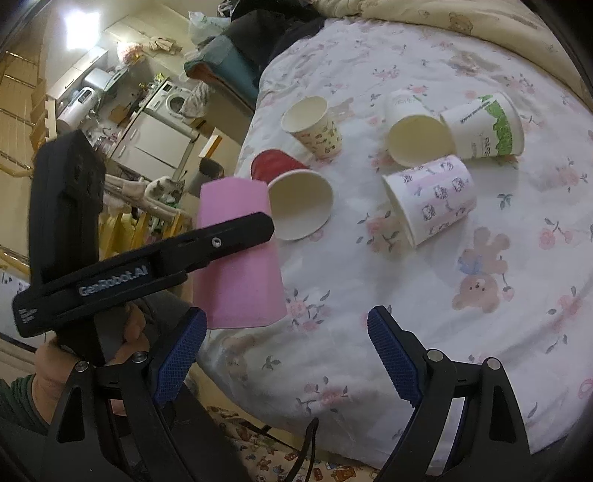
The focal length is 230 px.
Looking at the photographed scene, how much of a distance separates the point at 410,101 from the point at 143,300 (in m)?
0.40

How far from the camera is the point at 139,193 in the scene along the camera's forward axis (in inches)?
46.84

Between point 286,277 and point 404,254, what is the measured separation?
0.443 feet

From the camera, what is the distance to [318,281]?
24.2 cm

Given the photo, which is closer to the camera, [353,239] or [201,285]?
[201,285]

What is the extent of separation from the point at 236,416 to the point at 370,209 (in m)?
0.46

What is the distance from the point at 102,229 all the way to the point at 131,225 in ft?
1.13

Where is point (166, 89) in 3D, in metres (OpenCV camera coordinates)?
(-1.581, -1.913, 2.053)

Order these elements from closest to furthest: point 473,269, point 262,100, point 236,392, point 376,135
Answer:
point 473,269 → point 236,392 → point 376,135 → point 262,100

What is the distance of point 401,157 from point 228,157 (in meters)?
1.63

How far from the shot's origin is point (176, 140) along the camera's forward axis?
2.27 m

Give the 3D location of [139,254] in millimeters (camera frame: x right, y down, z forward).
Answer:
(-61, 5, 75)

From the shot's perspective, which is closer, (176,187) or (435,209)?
(435,209)

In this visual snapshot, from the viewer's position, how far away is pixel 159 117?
2.04 meters

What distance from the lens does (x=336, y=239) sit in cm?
25.3

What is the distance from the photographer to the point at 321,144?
0.28 metres

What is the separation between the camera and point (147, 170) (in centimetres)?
198.4

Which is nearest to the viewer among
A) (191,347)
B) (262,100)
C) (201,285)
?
(191,347)

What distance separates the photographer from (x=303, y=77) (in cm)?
42.7

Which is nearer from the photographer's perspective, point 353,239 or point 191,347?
point 191,347

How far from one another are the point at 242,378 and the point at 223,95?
66.0cm

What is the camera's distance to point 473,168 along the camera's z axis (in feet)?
0.59

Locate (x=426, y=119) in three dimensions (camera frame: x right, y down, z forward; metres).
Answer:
(0.123, -0.115, 0.169)
